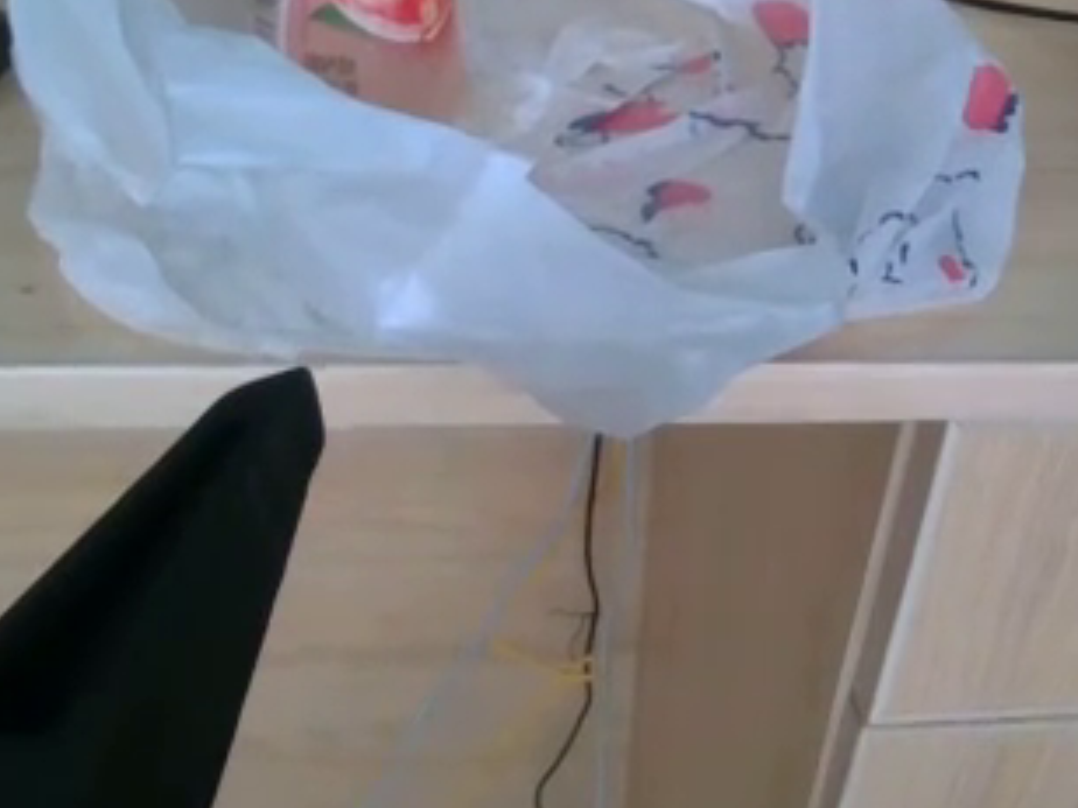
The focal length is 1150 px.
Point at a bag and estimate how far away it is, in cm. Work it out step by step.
Position in the image: (715, 180)
Edge pixels: (40, 117), (1020, 117)
Span in pixels = 1020 - 40 = 980 px
True span ≈ 29.0 cm
Depth = focal length · true span / span in pixels = 1150 · 29.0 / 980 = 34.0 cm
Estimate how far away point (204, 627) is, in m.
0.10
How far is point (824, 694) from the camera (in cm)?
42.1
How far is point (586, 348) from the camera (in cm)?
20.4
